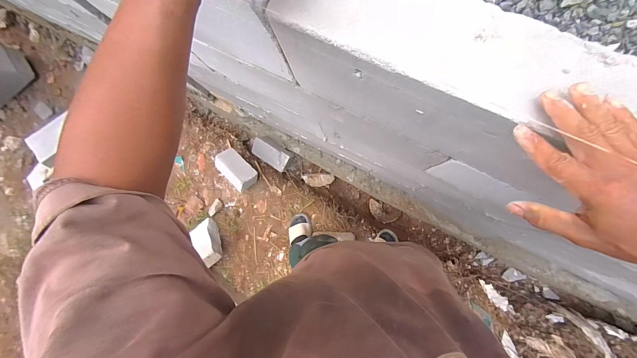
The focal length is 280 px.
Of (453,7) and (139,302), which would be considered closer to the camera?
(139,302)

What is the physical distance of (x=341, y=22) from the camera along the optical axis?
294 millimetres

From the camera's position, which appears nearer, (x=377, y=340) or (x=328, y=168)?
(x=377, y=340)

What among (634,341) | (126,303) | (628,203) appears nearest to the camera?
(126,303)

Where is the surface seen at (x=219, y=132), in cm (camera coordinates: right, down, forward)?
(-51.8, -24.3, 144.3)

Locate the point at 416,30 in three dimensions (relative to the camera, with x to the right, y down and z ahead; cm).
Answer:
(10.2, -15.4, 28.5)

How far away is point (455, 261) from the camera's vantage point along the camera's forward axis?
1305mm

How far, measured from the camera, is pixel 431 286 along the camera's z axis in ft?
1.261

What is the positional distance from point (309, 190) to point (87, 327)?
1254 millimetres

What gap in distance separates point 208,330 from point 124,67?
0.604ft

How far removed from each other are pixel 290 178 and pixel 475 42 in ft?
3.900

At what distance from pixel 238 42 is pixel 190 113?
48.55 inches

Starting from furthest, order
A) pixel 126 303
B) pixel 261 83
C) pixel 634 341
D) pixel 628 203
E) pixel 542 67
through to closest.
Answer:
pixel 634 341, pixel 261 83, pixel 542 67, pixel 628 203, pixel 126 303

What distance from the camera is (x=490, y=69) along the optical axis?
27.3 centimetres

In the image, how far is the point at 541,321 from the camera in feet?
3.612

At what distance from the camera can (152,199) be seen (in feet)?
0.652

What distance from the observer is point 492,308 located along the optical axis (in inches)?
44.81

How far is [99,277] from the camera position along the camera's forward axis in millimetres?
151

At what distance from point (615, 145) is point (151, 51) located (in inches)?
14.37

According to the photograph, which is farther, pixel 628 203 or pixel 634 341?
pixel 634 341

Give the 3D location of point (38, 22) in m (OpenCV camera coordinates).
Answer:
(-1.764, -0.988, 1.736)

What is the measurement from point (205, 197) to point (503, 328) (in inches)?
56.87

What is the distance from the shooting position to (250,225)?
1371 millimetres
